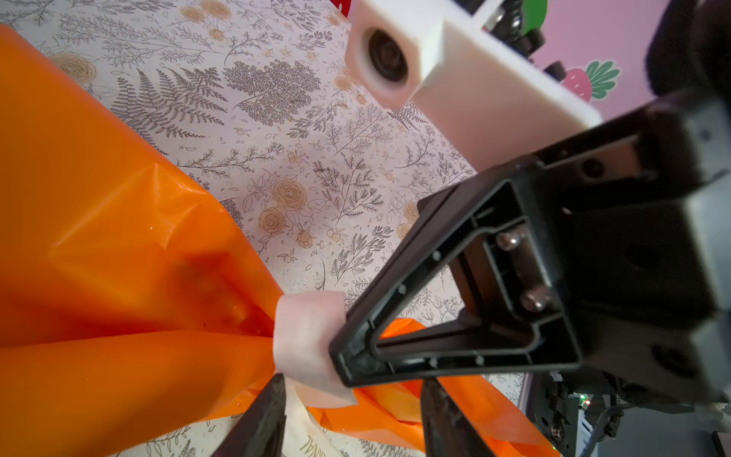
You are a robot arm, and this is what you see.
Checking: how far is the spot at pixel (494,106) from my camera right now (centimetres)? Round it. 9 centimeters
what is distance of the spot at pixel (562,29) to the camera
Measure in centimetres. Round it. 40 centimeters
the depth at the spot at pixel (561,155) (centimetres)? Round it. 8 centimeters
